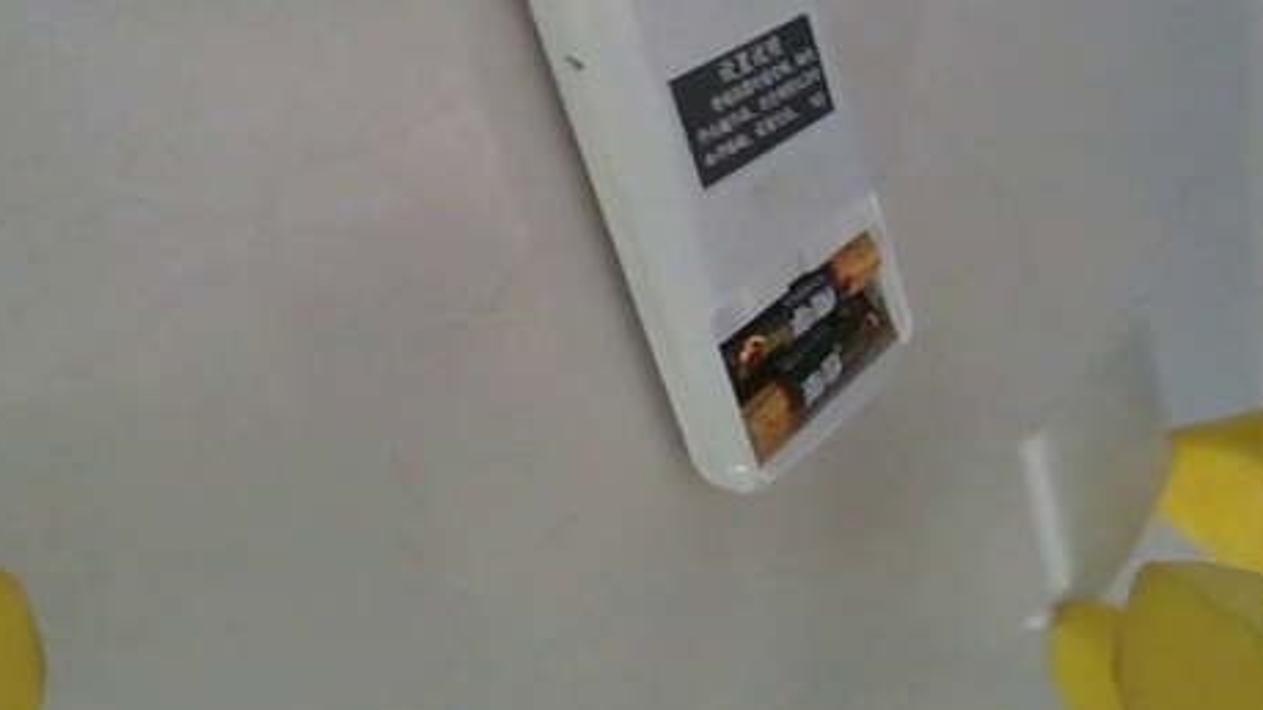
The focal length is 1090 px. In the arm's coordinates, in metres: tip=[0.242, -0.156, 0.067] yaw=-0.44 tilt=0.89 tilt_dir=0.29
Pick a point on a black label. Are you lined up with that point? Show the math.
Black label: pixel (755, 94)
Going straight down, the gripper lands at: (281, 535)
Error right in the image ≈ 0.068 m
Error up in the image ≈ 0.061 m
Image right, in the arm's axes = (cos(yaw), sin(yaw)) = (cos(-0.44), sin(-0.44)) = (0.905, -0.426)
Image up, in the arm's axes = (-sin(yaw), cos(yaw)) = (0.426, 0.905)
Move = error right × image right + error up × image up = 0.068 × (0.905, -0.426) + 0.061 × (0.426, 0.905) = (0.088, 0.026) m
Goal = tip + move = (0.242, -0.156) + (0.088, 0.026) = (0.330, -0.130) m
Length of the move = √(0.088² + 0.026²) = 0.092 m
Lined up (within 0.02 m)? 0.092 ≥ 0.02, so no
